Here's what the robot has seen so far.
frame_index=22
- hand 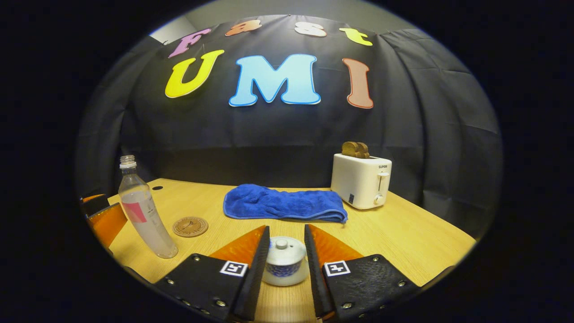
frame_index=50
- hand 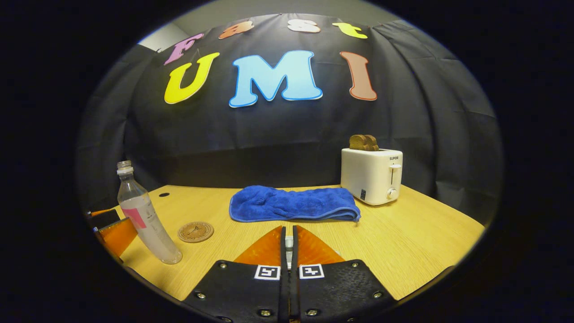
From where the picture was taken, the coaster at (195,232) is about 231 millimeters away.
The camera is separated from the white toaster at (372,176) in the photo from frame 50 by 322 millimeters.
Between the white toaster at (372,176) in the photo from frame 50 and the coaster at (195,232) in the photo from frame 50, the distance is 446 millimeters.
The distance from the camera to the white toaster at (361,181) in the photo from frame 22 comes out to 354 millimeters.
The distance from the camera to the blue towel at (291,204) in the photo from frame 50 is 346 millimeters.
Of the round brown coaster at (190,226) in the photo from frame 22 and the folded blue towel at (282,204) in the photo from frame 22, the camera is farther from the folded blue towel.
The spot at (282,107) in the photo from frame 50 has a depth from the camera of 528 millimeters.
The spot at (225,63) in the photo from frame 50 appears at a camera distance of 483 millimeters.
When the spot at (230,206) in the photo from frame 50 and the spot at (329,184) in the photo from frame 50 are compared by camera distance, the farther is the spot at (329,184) in the photo from frame 50.
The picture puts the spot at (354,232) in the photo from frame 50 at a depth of 228 millimeters.
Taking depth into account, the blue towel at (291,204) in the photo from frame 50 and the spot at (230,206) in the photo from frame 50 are 165 millimeters apart.
